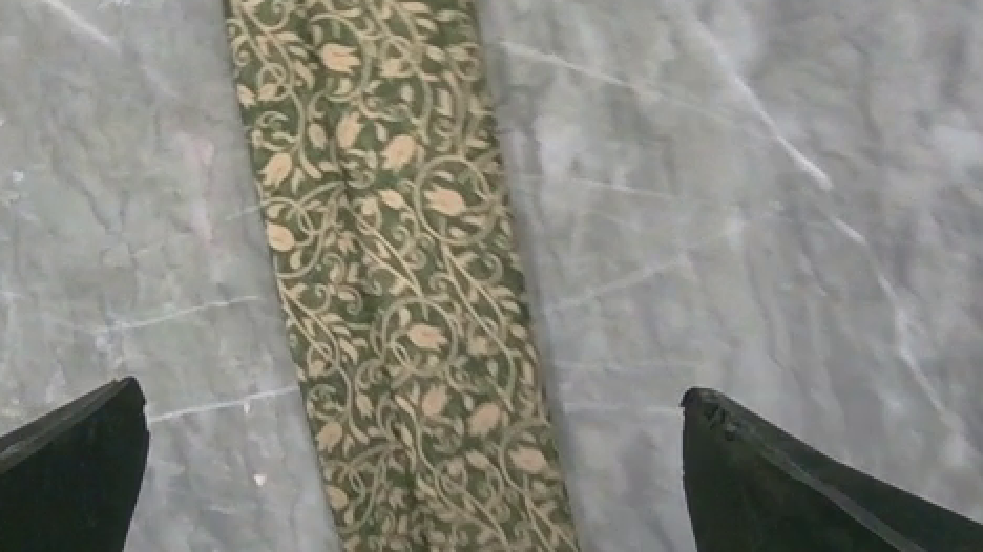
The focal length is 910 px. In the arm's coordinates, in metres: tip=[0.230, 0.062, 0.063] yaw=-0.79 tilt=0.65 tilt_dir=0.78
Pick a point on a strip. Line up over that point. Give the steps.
Strip: at (366, 103)
Where the gripper would land: (415, 335)
Gap right in the picture ~ -0.009 m
Gap up in the picture ~ 0.049 m
Picture right, in the arm's axes = (cos(yaw), sin(yaw)) = (cos(-0.79), sin(-0.79)) = (0.704, -0.710)
Picture up, in the arm's axes = (-sin(yaw), cos(yaw)) = (0.710, 0.704)
Move = gap right * picture right + gap up * picture up = -0.009 * (0.704, -0.710) + 0.049 * (0.710, 0.704) = (0.028, 0.041) m
New position = tip + move = (0.230, 0.062) + (0.028, 0.041) = (0.258, 0.103) m
Distance to move = sqrt(0.028**2 + 0.041**2) = 0.050 m
Lined up before moving (within 0.02 m)? 0.050 >= 0.02, so no
